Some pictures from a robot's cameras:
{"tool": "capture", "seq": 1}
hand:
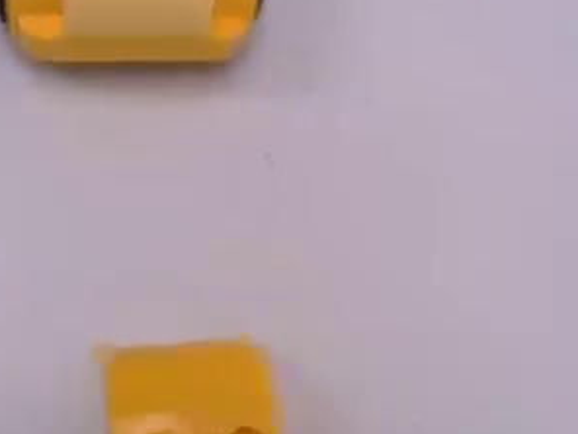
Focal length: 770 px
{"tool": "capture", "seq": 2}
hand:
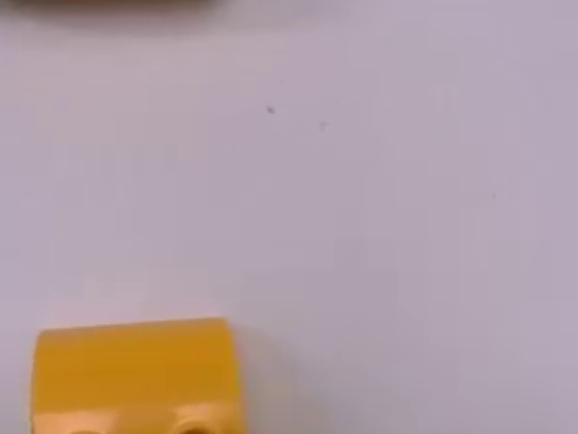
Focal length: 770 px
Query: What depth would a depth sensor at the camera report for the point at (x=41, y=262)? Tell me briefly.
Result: 13.7 centimetres, roughly.
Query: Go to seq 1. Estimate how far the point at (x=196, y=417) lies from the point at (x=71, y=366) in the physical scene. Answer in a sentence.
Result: I'd say 3.6 centimetres.
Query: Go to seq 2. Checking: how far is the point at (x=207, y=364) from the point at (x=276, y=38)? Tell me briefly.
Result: roughly 7.6 centimetres
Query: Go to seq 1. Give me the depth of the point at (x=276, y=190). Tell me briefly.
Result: Roughly 18.4 centimetres from the viewpoint.
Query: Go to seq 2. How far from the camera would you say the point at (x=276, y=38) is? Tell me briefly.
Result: Somewhere near 16.1 centimetres.
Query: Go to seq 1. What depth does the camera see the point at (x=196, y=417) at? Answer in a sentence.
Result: It's roughly 13.8 centimetres from the lens.
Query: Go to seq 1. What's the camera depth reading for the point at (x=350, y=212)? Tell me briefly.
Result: 18.7 centimetres.
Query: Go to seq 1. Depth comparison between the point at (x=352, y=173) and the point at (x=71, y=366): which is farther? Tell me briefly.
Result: The point at (x=352, y=173).
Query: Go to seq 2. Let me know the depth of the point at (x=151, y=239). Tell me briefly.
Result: Somewhere near 14.2 centimetres.
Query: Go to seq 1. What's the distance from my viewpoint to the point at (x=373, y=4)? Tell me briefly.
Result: Looks like 21.1 centimetres.
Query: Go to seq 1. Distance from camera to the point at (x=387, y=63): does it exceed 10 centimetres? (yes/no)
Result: yes
